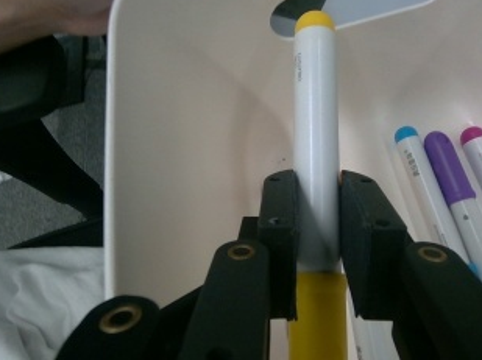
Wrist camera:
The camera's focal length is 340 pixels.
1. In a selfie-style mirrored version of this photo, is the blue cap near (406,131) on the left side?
yes
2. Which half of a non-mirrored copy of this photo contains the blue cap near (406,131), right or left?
right
